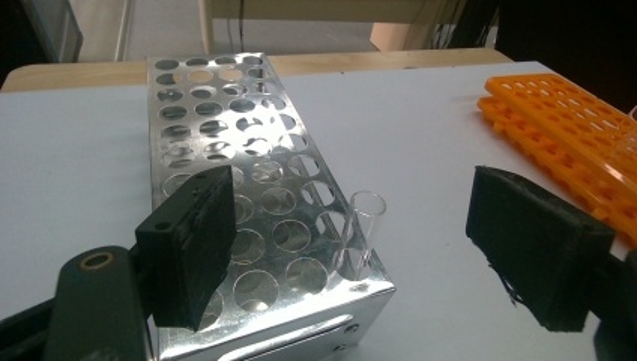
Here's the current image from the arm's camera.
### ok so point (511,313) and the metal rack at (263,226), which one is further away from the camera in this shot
point (511,313)

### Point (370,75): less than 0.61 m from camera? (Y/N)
Y

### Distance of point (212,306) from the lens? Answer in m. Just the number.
0.134

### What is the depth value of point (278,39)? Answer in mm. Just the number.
2058

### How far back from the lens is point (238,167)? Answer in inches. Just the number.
7.6

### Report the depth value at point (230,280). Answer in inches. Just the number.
5.6

